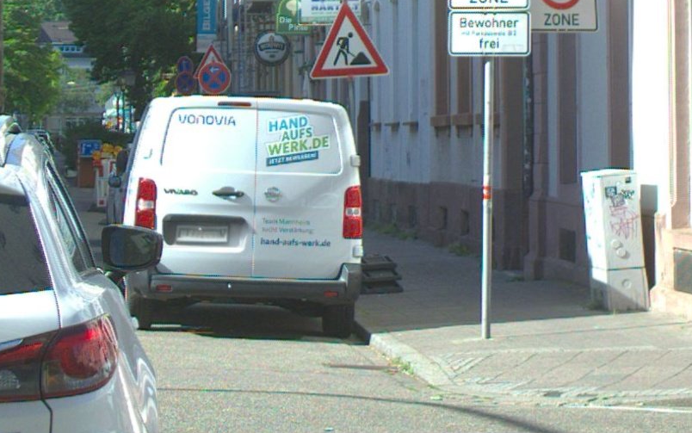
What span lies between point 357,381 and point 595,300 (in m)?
7.04

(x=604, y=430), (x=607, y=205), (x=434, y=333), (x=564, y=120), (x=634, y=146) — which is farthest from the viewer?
(x=564, y=120)

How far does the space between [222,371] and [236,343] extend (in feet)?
9.14

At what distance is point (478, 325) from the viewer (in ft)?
76.5

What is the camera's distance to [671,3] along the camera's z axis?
24.4 metres

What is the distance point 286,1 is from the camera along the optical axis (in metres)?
66.0

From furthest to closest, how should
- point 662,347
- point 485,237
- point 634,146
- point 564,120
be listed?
point 485,237 → point 564,120 → point 634,146 → point 662,347

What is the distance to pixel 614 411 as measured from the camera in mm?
16883

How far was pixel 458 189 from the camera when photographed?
3917cm

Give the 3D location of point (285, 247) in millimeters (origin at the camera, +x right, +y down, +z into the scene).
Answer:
(-468, 238, 22834)

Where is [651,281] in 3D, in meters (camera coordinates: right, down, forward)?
(2.46, 0.52, 23.94)

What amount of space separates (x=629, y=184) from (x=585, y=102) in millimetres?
5083

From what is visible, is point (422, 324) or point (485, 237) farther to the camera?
point (485, 237)

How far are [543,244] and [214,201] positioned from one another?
10398mm

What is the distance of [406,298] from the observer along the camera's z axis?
27589mm

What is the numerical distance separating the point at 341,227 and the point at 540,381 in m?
4.30

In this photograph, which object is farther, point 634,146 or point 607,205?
point 607,205

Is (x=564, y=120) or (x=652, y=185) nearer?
(x=652, y=185)

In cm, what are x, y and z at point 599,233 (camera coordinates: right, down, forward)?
(237, 16, 2774)

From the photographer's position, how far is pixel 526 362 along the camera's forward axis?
1986cm

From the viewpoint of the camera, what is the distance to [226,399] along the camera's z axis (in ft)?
56.1

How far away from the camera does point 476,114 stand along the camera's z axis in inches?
1467

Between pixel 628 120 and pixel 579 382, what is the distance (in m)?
7.99
